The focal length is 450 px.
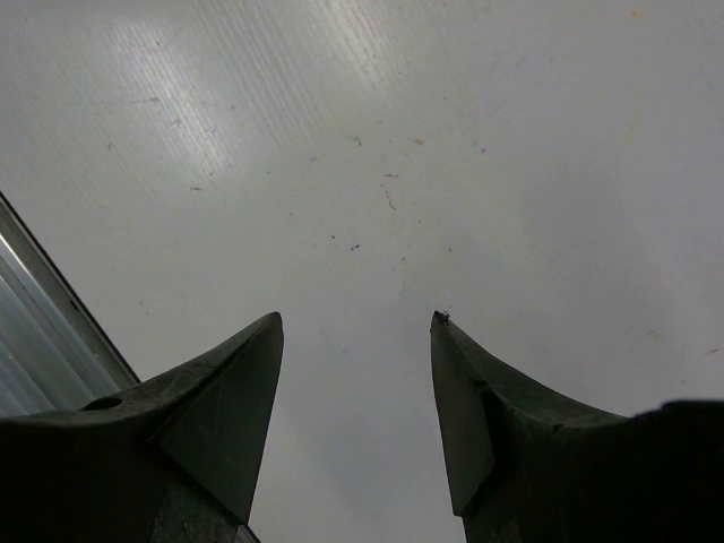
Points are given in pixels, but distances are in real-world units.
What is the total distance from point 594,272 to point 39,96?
375 millimetres

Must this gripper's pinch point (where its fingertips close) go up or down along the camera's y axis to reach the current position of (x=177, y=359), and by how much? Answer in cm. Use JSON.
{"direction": "down", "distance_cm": 4.5}

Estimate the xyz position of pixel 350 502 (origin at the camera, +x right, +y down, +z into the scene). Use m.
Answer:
(-0.016, 0.181, 0.342)

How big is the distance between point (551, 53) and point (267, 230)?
21.0cm

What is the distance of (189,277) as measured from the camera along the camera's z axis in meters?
0.30

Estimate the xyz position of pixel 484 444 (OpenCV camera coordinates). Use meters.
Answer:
(0.020, 0.030, 0.076)

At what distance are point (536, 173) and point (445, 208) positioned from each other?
64 mm

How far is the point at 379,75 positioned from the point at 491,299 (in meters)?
0.16

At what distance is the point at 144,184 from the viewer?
11.16 inches

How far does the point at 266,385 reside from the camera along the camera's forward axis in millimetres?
126

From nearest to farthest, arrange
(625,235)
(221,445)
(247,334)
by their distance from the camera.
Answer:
1. (221,445)
2. (247,334)
3. (625,235)

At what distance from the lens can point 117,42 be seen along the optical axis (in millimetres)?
264

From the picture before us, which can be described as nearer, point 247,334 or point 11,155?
point 247,334

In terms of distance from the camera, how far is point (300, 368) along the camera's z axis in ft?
1.03

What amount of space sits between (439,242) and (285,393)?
6.01 inches

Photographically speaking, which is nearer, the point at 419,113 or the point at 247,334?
the point at 247,334

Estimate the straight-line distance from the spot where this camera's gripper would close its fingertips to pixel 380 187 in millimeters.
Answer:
156

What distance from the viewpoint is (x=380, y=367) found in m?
0.32

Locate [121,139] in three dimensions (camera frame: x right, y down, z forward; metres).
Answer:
(-0.157, -0.081, 0.277)

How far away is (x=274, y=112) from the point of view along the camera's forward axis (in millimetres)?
276

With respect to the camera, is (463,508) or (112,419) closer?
(112,419)

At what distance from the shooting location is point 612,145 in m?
0.28

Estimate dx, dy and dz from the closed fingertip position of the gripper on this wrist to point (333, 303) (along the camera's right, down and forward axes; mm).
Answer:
(-21, 5, 156)

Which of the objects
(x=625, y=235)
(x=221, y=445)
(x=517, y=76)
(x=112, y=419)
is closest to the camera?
(x=112, y=419)

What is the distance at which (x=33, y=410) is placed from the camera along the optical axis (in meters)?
0.31

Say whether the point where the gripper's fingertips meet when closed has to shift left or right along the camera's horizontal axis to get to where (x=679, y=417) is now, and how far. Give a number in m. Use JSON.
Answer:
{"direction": "right", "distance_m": 0.029}

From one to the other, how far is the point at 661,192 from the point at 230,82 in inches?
11.33
